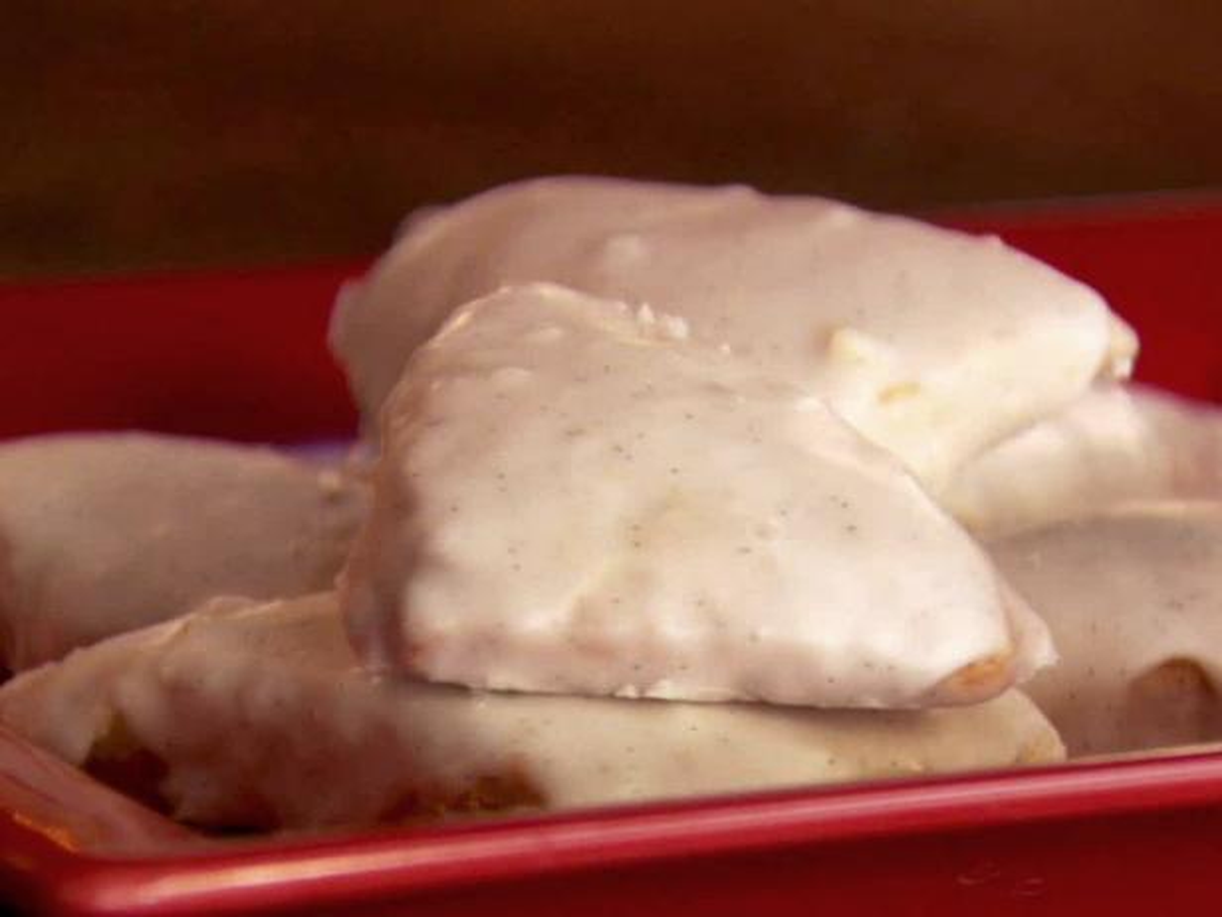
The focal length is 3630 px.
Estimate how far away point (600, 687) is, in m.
0.402
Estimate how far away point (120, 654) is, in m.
0.437
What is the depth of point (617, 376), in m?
0.426
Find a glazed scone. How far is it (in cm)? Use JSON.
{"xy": [766, 302], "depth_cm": 47.8}
